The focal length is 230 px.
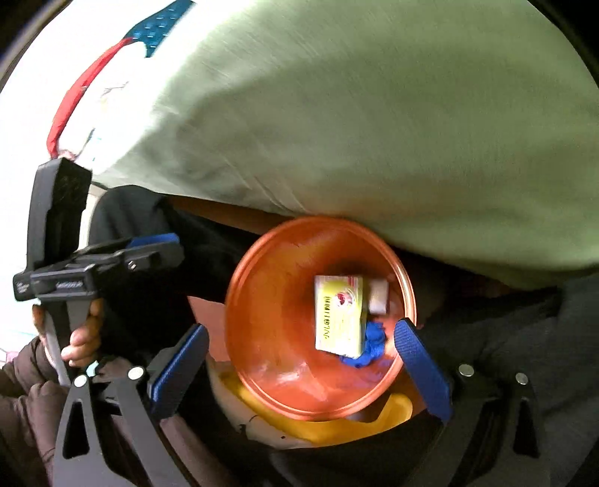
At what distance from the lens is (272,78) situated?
70 millimetres

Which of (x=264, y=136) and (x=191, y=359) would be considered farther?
(x=264, y=136)

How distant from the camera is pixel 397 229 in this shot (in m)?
0.155

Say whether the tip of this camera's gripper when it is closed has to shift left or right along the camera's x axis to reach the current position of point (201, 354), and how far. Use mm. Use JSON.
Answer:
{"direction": "left", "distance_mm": 49}

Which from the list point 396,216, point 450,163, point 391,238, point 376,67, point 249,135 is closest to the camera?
point 376,67

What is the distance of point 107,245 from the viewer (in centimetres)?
15.4

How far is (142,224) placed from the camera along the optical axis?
0.229 meters

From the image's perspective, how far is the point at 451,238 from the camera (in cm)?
13.0

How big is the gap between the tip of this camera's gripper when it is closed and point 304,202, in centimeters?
9.8

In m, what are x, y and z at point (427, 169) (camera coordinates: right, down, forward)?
(0.056, -0.041, 0.087)

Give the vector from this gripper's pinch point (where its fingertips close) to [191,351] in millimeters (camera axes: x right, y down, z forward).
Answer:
(-50, 4, -41)

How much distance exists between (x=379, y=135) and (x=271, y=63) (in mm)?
52

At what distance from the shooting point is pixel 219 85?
82 millimetres

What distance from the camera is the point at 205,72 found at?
0.074 meters

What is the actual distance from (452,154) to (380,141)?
1.22 inches

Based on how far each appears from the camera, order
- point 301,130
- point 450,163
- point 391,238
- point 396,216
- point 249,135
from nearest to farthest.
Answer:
point 450,163 → point 301,130 → point 249,135 → point 396,216 → point 391,238

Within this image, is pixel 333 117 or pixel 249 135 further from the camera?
pixel 249 135

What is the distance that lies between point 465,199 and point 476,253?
0.194 feet

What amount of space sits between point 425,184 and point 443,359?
80 mm

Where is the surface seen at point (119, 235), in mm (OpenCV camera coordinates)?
(-210, -28, 205)

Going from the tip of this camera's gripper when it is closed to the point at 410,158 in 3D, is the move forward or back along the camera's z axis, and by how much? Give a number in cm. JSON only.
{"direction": "back", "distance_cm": 4.3}

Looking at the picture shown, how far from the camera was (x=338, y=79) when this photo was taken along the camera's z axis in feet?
0.201

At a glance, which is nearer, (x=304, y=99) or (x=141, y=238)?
(x=304, y=99)

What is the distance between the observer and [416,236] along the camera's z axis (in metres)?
0.150

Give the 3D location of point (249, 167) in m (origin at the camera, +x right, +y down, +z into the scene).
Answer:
(-0.038, -0.069, 0.159)

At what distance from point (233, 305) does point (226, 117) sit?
193 mm

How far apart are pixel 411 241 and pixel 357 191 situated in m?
0.058
